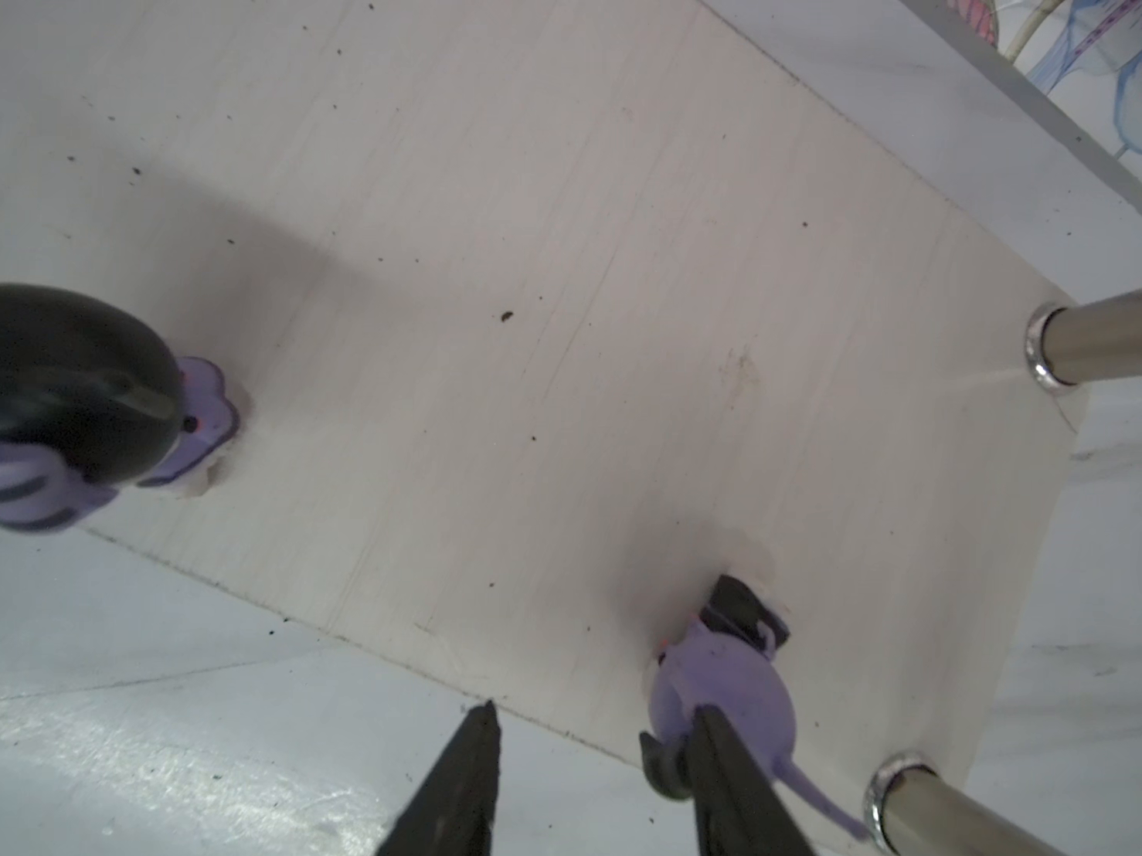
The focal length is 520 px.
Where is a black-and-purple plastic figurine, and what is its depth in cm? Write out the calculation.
Position in the image: (46, 407)
Edge pixels: (54, 288), (54, 530)
Apparent span = 530 − 288 = 242 px
Actual span ≈ 3.8 cm
Depth = focal length × actual span / apparent span = 520 × 3.8 / 242 = 8.2 cm
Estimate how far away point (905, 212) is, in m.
0.174
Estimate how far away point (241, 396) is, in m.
0.126
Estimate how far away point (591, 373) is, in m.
0.147
